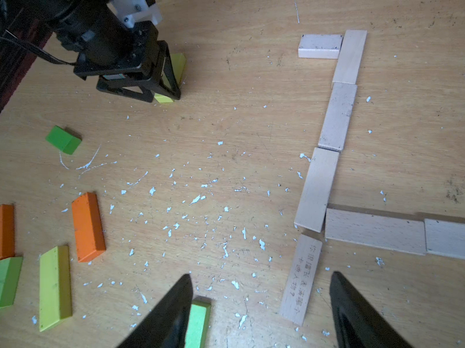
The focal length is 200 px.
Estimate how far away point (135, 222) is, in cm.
27.1
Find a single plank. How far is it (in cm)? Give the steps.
Location: (319, 45)
Opposite edges: (299, 45), (340, 47)
Size in the image = sqrt((340 - 299)**2 + (47 - 45)**2) = 41 px
Actual size ~ 6.0 cm
Distance from the camera = focal length * actual size / size in the image = 200 * 6.0 / 41 = 29.3 cm
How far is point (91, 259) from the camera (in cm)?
26.4
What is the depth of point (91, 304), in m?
0.248
